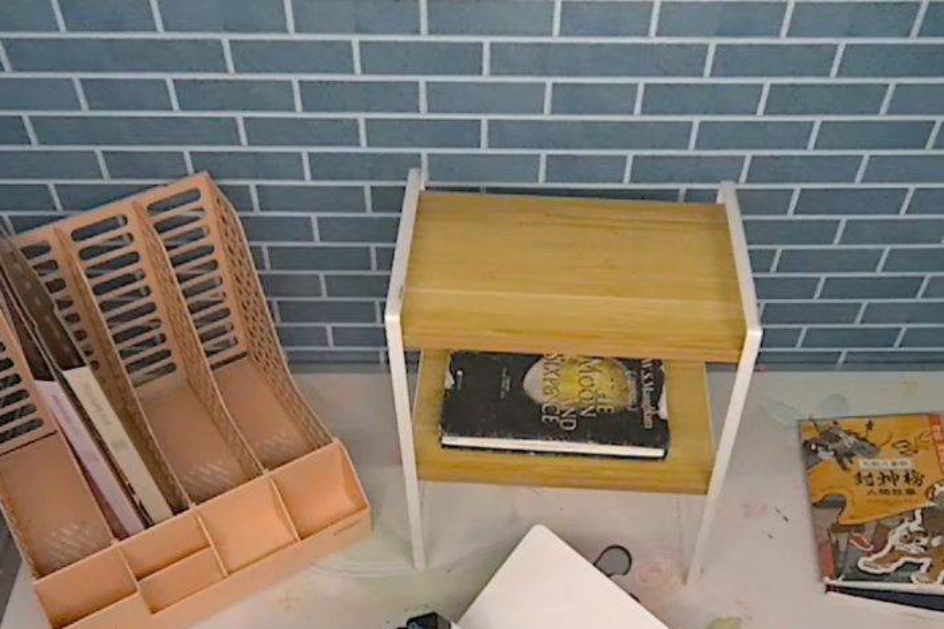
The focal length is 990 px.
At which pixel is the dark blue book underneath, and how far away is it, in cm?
(902, 597), 102.4 cm
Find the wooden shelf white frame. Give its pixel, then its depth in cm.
(667, 279), 84.2 cm
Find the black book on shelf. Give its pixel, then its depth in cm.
(492, 402), 96.1 cm
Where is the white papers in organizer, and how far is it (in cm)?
(127, 490), 93.0 cm
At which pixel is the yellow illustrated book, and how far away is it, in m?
(893, 500), 1.085 m
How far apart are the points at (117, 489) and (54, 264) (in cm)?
25.4
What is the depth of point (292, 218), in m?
1.097
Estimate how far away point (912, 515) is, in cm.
107.3
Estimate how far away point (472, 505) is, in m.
1.099
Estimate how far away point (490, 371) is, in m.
0.985
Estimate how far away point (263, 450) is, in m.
1.155
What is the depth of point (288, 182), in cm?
106.3
